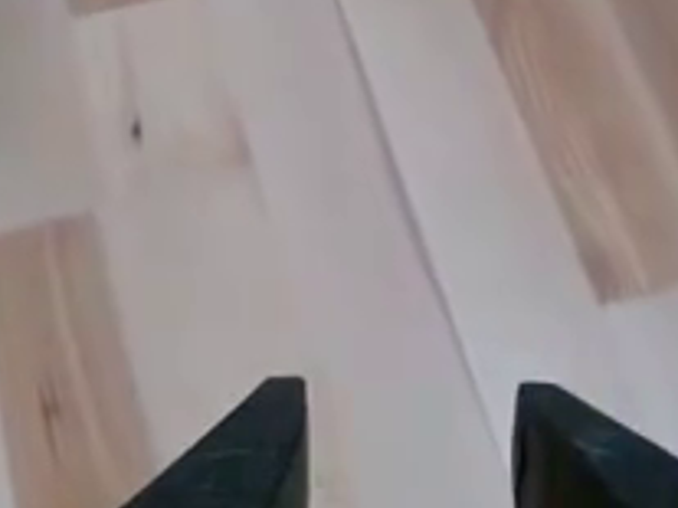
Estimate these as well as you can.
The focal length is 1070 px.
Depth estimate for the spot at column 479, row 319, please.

Depth: 32.1 centimeters.

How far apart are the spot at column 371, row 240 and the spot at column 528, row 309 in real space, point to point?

They're about 5.2 centimeters apart.

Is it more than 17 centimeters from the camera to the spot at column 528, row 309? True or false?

true

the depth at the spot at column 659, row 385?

Depth: 31.4 centimeters.

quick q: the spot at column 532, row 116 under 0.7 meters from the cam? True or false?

true

